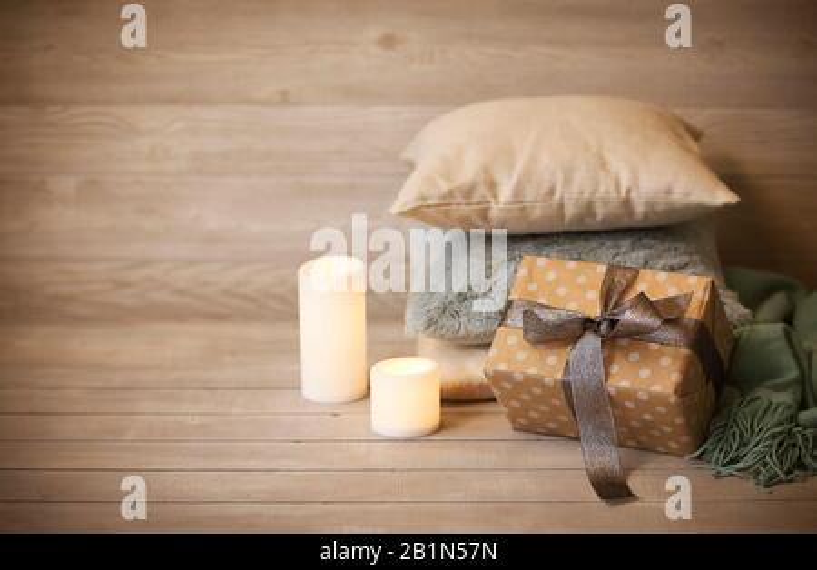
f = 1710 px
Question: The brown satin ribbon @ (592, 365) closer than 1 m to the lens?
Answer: no

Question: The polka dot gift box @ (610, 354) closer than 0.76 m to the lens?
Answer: no

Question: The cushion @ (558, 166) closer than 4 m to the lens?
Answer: yes

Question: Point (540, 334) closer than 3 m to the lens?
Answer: yes

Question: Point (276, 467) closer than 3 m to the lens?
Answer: yes

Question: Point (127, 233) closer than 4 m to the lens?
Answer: yes

